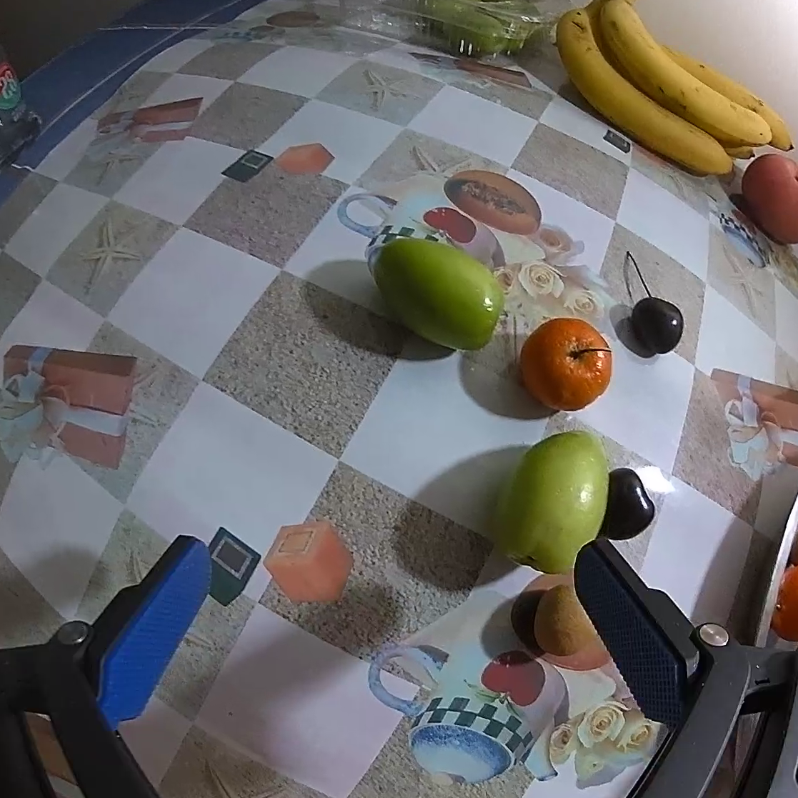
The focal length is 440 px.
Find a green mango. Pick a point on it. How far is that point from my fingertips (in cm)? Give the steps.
Where the fingertips would meet: pixel (388, 525), depth ≈ 13.1 cm
Green mango: pixel (435, 286), depth ≈ 15.3 cm
Forward = object depth − fingertip depth = 15.3 − 13.1 = 2.2 cm
Right of the fingertips ≈ 1.7 cm
Down from the fingertips ≈ -8.0 cm
Total distance = √(forward² + right² + down²) = √(2.2² + 1.7² + (-8.0)²) = 8.5 cm
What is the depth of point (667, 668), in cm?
6.1
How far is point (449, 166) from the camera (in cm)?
21.3
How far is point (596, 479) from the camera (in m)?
0.133
